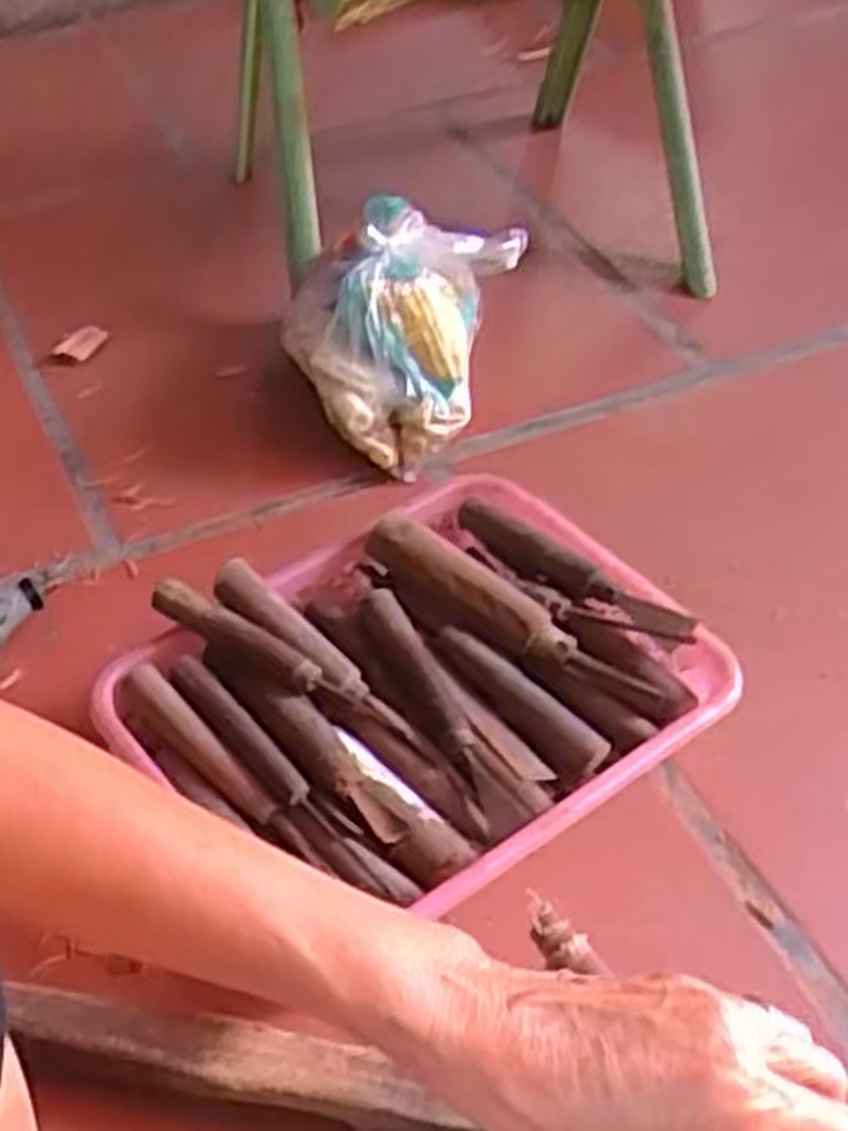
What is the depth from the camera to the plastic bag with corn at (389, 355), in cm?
89.6
